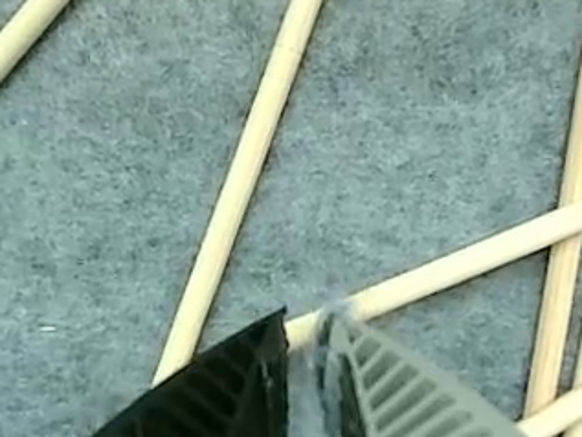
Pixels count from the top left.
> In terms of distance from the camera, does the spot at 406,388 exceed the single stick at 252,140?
no
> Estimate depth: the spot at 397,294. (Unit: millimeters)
157 millimeters
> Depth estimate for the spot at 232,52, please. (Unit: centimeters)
15.5 centimeters
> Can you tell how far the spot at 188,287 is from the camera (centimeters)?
15.9 centimeters
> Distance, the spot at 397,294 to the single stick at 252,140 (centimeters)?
4.0 centimeters
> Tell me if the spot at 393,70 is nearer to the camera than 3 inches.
no
